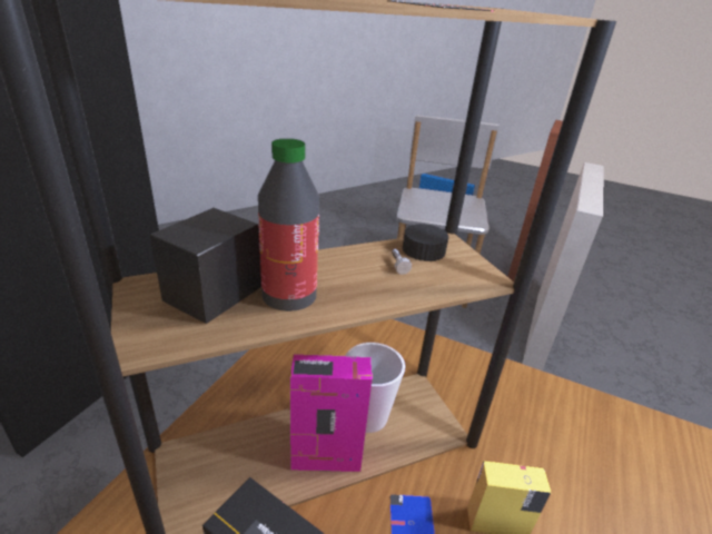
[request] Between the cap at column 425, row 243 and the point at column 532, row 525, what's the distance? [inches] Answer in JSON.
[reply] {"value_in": 14.5}
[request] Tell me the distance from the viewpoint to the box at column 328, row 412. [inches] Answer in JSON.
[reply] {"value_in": 22.1}
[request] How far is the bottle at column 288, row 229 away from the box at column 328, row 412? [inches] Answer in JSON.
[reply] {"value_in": 10.2}
